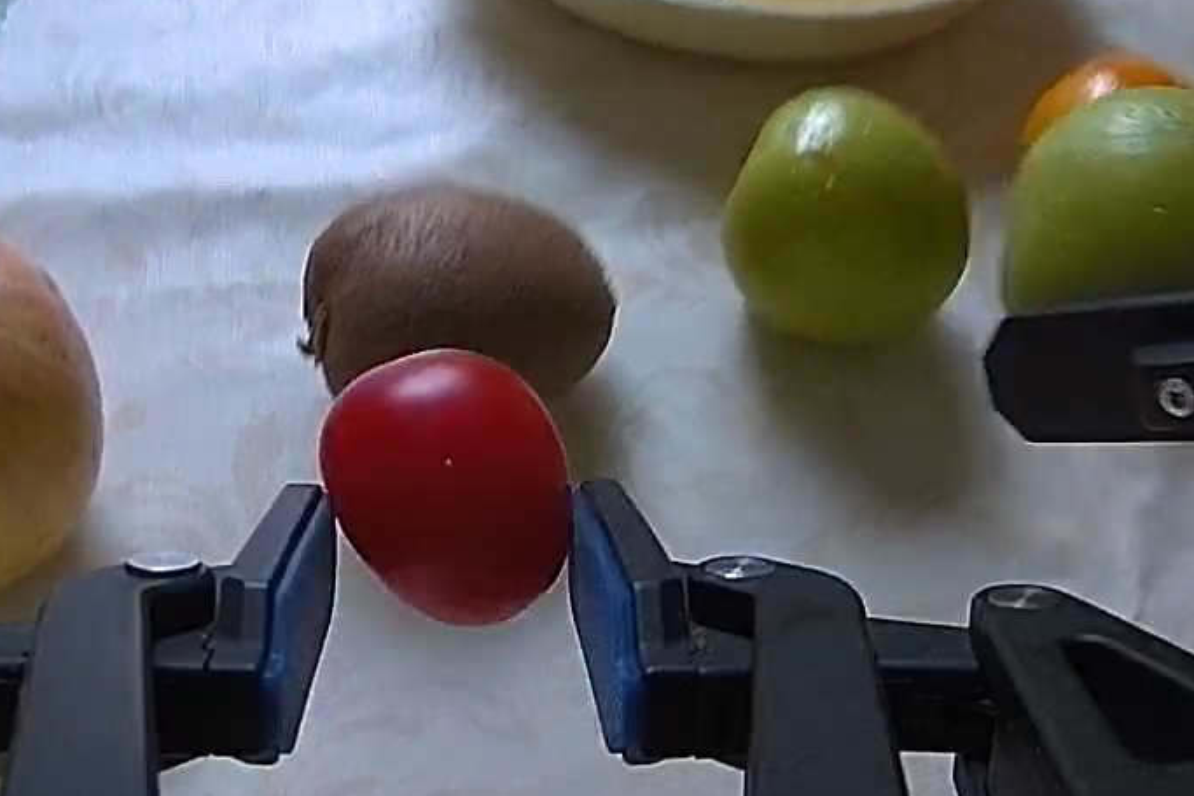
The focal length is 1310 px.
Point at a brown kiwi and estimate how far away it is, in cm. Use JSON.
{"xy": [464, 294], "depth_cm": 24.6}
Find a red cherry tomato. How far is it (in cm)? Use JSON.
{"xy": [446, 481], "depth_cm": 14.0}
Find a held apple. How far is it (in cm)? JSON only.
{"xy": [1154, 198], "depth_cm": 15.7}
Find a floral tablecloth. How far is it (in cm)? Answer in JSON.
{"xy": [175, 67], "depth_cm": 34.8}
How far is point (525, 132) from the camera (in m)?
0.326
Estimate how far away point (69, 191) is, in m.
0.315
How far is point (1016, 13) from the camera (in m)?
0.362
